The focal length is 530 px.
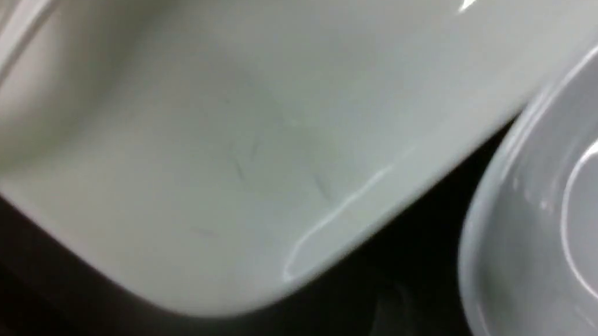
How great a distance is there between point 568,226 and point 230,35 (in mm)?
110

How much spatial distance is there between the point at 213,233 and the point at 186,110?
34 millimetres

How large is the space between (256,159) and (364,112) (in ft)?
0.11

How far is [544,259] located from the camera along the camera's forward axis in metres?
0.15

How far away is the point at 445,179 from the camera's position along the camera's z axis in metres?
0.15

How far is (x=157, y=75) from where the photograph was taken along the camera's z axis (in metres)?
0.14

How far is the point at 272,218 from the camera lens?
148 mm

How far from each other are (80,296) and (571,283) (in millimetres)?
149

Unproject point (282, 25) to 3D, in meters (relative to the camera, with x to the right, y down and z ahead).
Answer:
(-0.004, -0.037, 0.138)

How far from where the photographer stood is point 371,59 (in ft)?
0.46

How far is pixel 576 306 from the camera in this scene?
15.8 cm

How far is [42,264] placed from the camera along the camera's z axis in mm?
160

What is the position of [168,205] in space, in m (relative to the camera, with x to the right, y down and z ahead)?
(-0.036, 0.010, 0.146)

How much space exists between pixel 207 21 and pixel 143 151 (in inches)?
1.53

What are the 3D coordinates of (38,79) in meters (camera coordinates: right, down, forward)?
(-0.069, -0.023, 0.144)

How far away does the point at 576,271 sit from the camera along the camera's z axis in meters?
0.15

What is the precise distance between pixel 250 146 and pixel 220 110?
1.3cm

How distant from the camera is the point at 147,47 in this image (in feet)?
0.46
